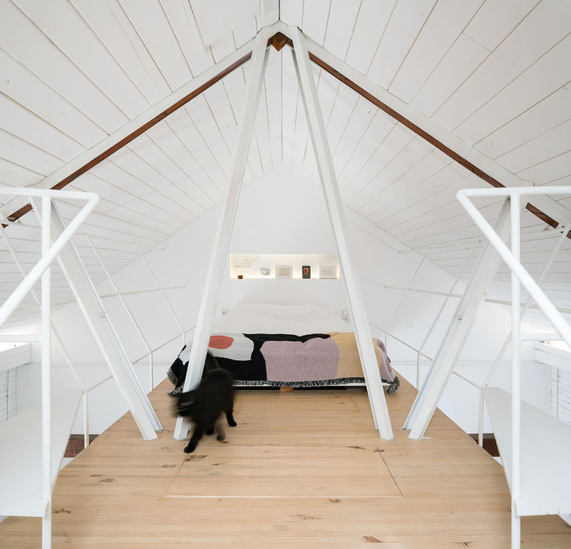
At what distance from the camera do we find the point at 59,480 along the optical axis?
1.28m

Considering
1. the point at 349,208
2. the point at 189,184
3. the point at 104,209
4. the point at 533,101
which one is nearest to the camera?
the point at 533,101

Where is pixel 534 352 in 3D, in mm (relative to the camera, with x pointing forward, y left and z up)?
(4266, -2806, -883)

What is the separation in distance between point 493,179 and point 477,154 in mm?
142

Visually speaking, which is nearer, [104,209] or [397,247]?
[104,209]

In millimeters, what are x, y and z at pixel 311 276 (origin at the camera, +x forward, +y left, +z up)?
(4250, -295, -26)

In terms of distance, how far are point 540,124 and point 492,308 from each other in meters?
3.30

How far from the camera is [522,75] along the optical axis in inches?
48.3

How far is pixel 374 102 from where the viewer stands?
1.85 metres

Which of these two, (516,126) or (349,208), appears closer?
(516,126)

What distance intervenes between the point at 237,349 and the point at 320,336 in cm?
62

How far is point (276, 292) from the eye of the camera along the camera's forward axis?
4230 millimetres

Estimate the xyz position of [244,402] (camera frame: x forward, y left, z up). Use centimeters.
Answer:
(209, 23, -71)

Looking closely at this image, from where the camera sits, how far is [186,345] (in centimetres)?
238

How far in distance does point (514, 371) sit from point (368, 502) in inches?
25.0

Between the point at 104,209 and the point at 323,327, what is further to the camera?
the point at 323,327

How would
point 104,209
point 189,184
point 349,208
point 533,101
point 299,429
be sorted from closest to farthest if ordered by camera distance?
point 533,101 < point 299,429 < point 104,209 < point 189,184 < point 349,208

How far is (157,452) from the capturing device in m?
1.48

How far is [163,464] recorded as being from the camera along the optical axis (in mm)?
1393

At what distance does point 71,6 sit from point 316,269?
336 centimetres

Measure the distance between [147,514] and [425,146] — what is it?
1.99 meters

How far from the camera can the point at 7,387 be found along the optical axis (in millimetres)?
4023

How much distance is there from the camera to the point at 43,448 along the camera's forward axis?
0.83 m
